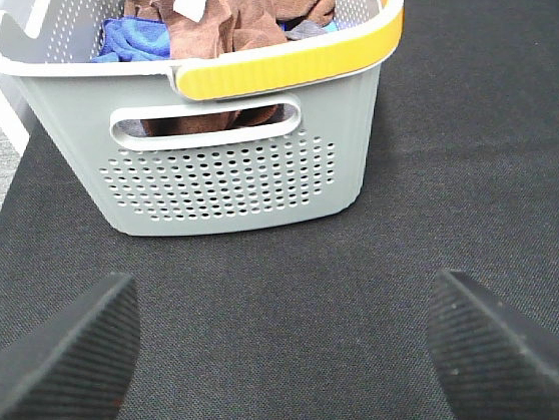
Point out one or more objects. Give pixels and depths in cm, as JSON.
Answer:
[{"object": "grey basket", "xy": [244, 150], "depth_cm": 34.3}, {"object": "towel", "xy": [218, 5], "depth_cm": 44.8}, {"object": "blue cloth", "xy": [130, 37], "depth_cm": 47.6}]

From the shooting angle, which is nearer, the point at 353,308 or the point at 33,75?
the point at 33,75

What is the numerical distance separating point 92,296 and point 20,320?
1.129 feet

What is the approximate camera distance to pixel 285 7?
1.708ft

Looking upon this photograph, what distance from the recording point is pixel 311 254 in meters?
0.414

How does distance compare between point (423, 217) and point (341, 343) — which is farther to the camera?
point (423, 217)

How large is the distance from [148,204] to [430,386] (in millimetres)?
243

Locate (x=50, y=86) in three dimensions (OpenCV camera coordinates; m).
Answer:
(-0.135, -0.073, 0.292)

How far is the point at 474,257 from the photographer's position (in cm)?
40.3

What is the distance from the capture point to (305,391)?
0.351 meters

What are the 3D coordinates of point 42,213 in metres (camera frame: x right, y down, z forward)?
(-0.217, 0.002, 0.460)

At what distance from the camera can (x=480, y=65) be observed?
542 millimetres

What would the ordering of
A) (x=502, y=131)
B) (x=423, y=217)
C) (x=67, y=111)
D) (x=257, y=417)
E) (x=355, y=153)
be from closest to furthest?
(x=67, y=111) → (x=257, y=417) → (x=355, y=153) → (x=423, y=217) → (x=502, y=131)

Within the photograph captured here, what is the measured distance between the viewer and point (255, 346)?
0.372 metres

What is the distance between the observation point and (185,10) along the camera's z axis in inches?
17.29

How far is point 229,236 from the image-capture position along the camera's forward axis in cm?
43.1

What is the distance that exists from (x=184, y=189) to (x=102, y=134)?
0.075 metres

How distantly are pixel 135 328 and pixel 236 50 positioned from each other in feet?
1.160
